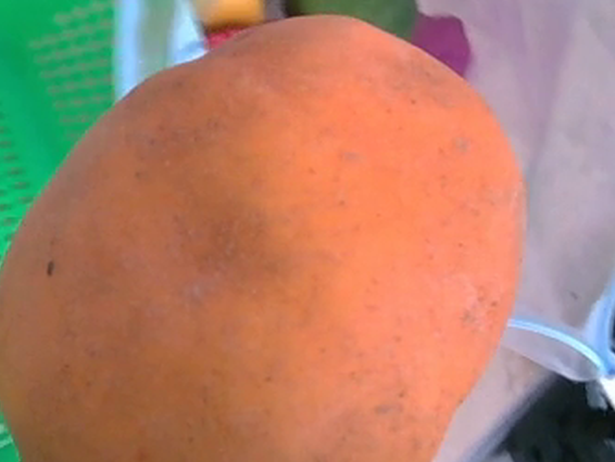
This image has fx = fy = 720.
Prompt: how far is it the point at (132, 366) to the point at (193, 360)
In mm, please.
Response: 6 millimeters

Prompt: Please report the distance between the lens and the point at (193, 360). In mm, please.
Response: 69 millimeters

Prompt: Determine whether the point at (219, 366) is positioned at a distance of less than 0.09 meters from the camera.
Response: Yes

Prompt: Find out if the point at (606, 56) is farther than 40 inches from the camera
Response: No

